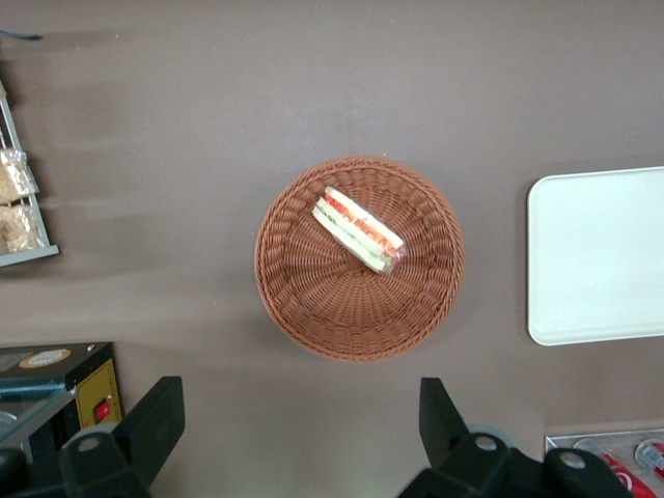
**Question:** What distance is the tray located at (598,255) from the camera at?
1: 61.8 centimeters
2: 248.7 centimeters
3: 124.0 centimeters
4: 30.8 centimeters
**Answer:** 1

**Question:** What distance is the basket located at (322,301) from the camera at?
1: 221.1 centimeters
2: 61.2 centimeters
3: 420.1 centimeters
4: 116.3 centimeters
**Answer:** 2

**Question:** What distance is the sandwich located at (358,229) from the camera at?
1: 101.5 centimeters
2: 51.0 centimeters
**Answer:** 2

